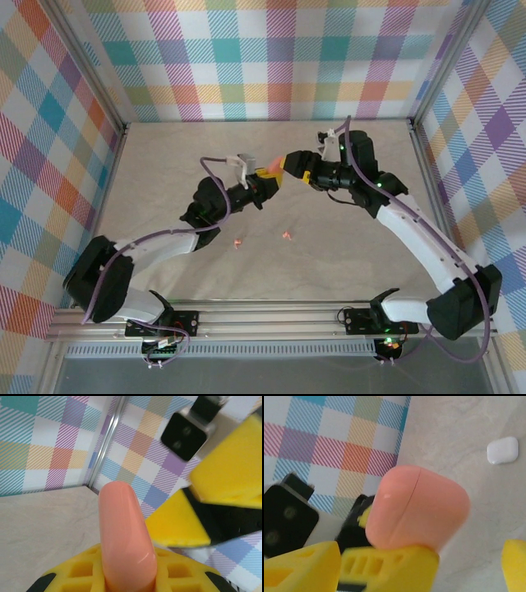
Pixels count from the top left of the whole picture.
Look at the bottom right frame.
Input: Edge to edge, how wide is the white case at <502, 450> (centimeters)?
Output: roughly 5.7 cm
Input: Could you tell me the width of the salmon-pink case at <417, 509> (centimeters)?
Output: roughly 4.1 cm
Input: So how far is the salmon-pink case at <417, 509> from the white case at <502, 450> (centimeters)?
Output: roughly 34.1 cm
Input: Next: the salmon-pink case at <417, 509> or the white case at <502, 450>, which is closer to the camera?
Output: the salmon-pink case
